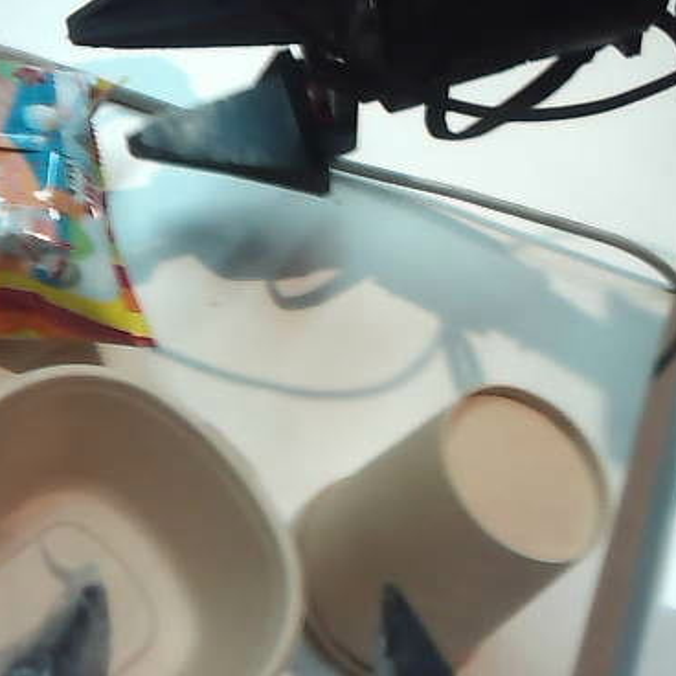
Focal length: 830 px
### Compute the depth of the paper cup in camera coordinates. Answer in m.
0.225 meters.

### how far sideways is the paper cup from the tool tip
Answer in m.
0.053 meters to the right.

